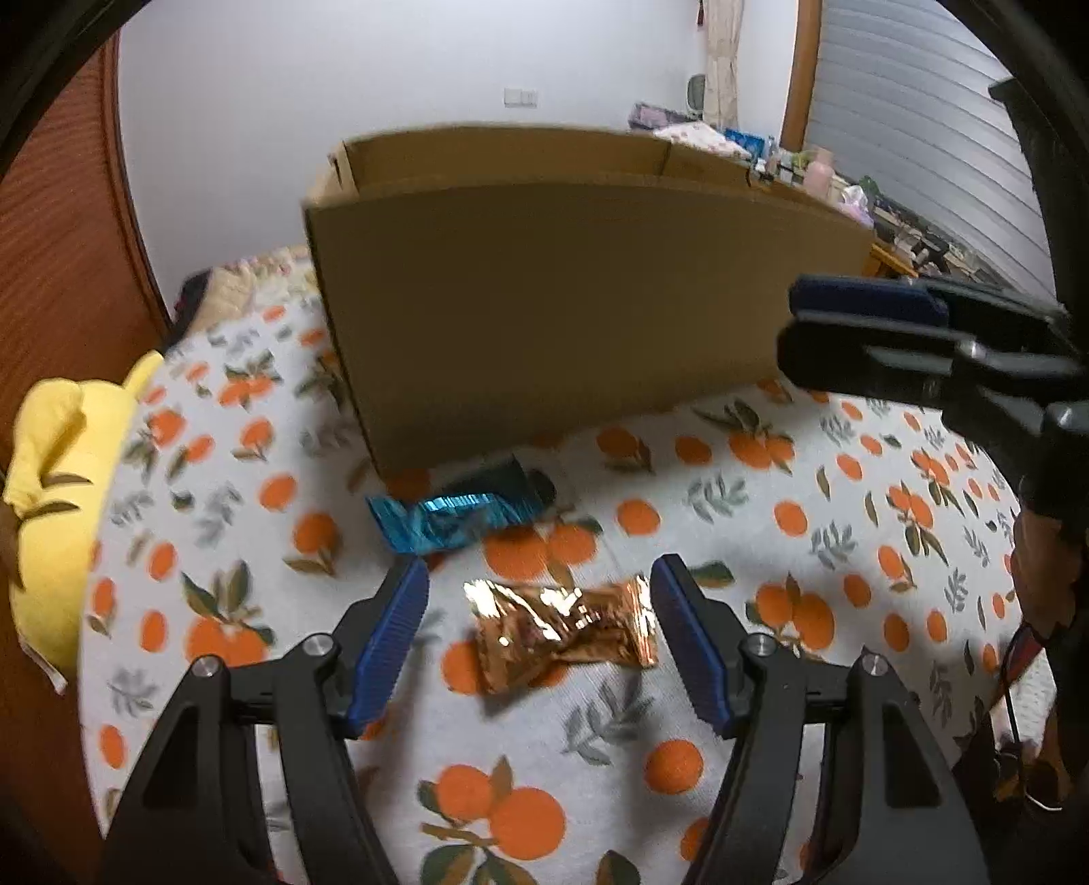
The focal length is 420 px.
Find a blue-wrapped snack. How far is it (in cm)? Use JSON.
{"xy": [493, 499], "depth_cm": 15.8}
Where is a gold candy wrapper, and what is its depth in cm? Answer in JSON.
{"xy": [531, 628], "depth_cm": 12.4}
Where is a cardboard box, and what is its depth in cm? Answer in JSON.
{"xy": [512, 284], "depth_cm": 12.9}
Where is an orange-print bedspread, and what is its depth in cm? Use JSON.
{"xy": [844, 523], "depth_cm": 17.6}
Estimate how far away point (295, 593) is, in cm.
13.8
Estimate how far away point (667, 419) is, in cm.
21.7
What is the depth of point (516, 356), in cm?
15.4
